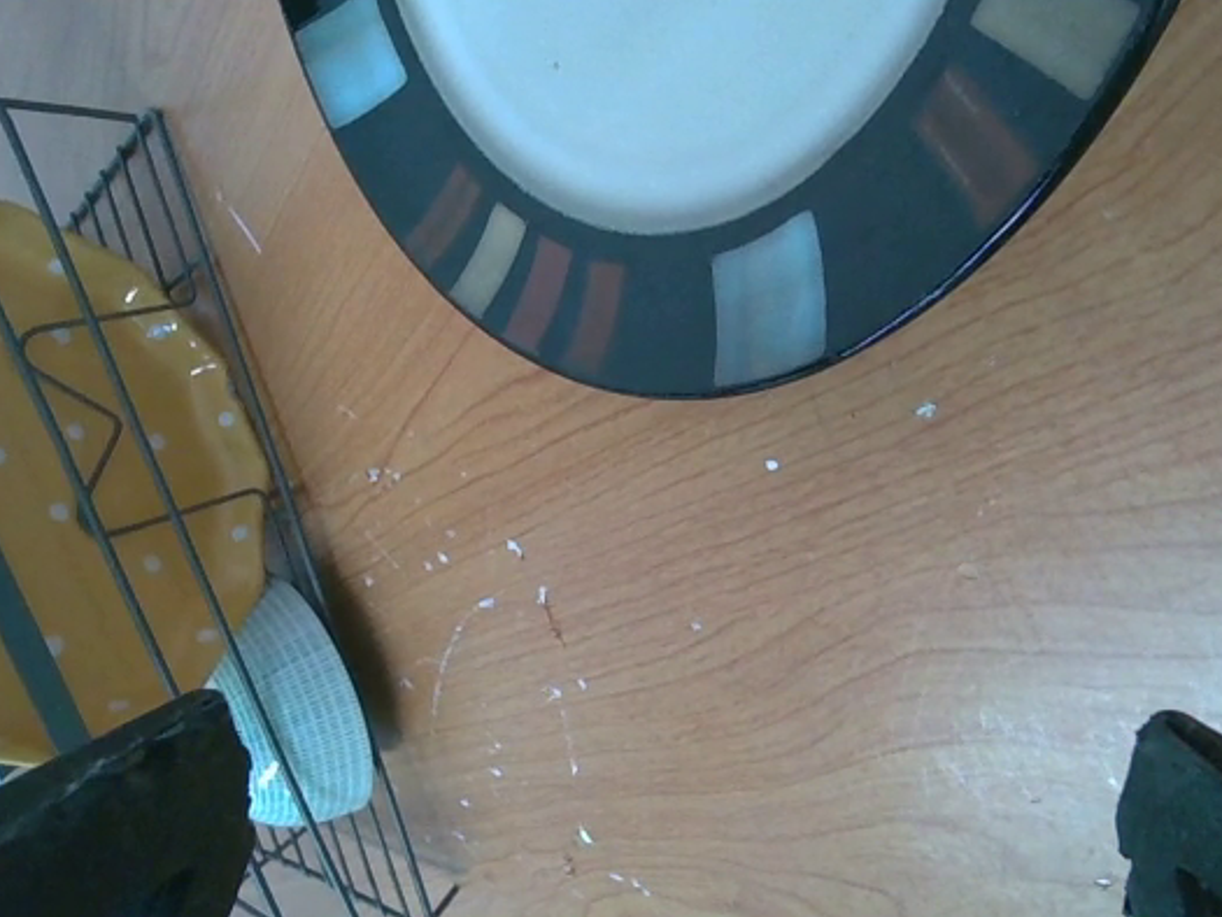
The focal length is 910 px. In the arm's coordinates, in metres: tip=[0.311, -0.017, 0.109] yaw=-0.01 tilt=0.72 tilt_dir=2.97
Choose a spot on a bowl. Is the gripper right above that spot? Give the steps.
Bowl: pixel (303, 711)
Spot straight below the gripper: (1049, 448)
Gap right in the picture ≈ -0.253 m
Gap up in the picture ≈ -0.168 m
Picture right, in the arm's axes = (cos(yaw), sin(yaw)) = (cos(-0.01), sin(-0.01)) = (1.000, -0.010)
Picture up, in the arm's axes = (-sin(yaw), cos(yaw)) = (0.010, 1.000)
Move = gap right × picture right + gap up × picture up = -0.253 × (1.000, -0.010) + (-0.168) × (0.010, 1.000) = (-0.255, -0.165) m
Goal = tip + move = (0.311, -0.017) + (-0.255, -0.165) = (0.056, -0.182) m
Length of the move = √((-0.255)² + (-0.165)²) = 0.304 m
Lined up (within 0.02 m)? 0.304 ≥ 0.02, so no
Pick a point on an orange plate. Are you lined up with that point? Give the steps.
Orange plate: pixel (47, 524)
Spot straight below the gripper: (1049, 448)
Gap right in the picture ≈ -0.299 m
Gap up in the picture ≈ -0.079 m
Picture right, in the arm's axes = (cos(yaw), sin(yaw)) = (cos(-0.01), sin(-0.01)) = (1.000, -0.010)
Picture up, in the arm's axes = (-sin(yaw), cos(yaw)) = (0.010, 1.000)
Move = gap right × picture right + gap up × picture up = -0.299 × (1.000, -0.010) + (-0.079) × (0.010, 1.000) = (-0.300, -0.076) m
Goal = tip + move = (0.311, -0.017) + (-0.300, -0.076) = (0.011, -0.093) m
Length of the move = √((-0.300)² + (-0.076)²) = 0.309 m
Lined up (within 0.02 m)? 0.309 ≥ 0.02, so no
